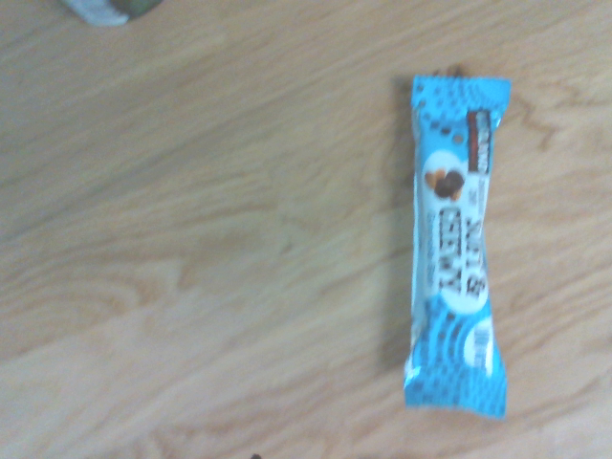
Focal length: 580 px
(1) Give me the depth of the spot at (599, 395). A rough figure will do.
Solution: It's roughly 10 inches from the lens.
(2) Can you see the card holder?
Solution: Nope
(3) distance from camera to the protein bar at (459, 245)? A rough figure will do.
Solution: The protein bar at (459, 245) sits about 10 inches away.
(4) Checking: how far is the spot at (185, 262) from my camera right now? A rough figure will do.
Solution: Approximately 11 inches.
